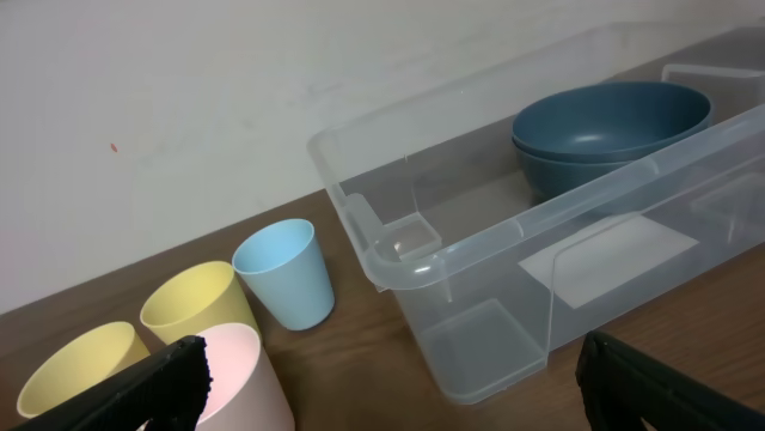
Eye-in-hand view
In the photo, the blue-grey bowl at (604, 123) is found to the right of the gripper.
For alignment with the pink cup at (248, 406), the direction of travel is left.
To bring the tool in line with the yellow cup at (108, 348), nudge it left.
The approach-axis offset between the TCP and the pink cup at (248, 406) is 3 inches.
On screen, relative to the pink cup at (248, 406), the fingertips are higher.
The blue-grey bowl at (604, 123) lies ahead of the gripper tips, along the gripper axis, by 15 inches.
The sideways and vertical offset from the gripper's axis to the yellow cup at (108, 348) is 9 inches to the left and 6 inches down.
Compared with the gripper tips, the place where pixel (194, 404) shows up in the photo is lower.
